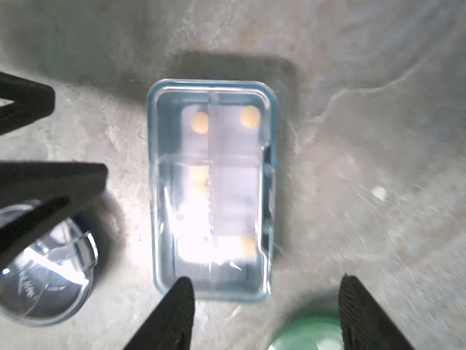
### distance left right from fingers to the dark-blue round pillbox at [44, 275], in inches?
left: 5.2 in

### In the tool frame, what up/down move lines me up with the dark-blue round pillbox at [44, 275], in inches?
down: 2.2 in

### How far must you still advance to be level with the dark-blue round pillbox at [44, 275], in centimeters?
approximately 4.9 cm

